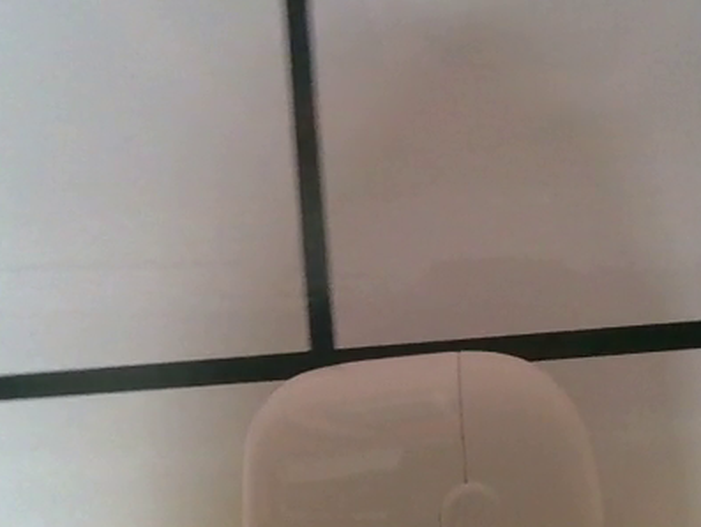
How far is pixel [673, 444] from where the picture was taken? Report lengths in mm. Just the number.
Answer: 93
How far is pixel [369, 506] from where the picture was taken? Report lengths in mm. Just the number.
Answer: 80
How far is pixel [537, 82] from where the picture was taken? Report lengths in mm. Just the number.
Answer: 101
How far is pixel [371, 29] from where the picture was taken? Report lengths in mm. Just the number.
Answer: 105
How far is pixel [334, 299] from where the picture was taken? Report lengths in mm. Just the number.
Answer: 102
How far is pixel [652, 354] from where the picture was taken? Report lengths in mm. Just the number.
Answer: 94
